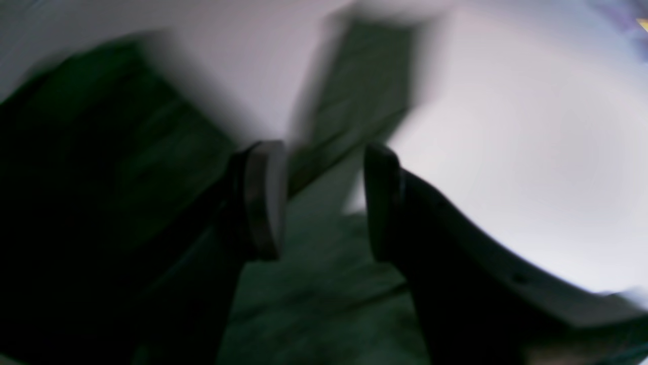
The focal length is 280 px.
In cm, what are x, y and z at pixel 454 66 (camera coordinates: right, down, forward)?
(13.5, -12.1, 28.8)

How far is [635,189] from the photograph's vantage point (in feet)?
0.881

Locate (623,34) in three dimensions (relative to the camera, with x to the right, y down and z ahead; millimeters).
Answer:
(343, -171, 310)

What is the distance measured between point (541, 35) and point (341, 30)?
223mm

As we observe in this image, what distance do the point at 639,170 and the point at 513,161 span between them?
13.3 centimetres

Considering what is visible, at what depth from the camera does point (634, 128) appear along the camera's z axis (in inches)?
11.05

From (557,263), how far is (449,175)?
0.121 meters

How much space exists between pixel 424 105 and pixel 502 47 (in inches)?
4.69

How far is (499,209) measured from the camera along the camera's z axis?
9.99 inches

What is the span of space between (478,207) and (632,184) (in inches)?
6.54

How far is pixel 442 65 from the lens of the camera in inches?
11.33

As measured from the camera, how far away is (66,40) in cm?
26.1

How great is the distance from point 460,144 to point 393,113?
72 mm

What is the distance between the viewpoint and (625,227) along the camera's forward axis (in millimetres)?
260

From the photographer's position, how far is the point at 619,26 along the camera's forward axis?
313 mm

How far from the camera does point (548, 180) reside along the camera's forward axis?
265 millimetres

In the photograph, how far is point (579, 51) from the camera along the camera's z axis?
0.301m

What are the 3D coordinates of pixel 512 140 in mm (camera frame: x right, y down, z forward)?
(185, -42, 273)
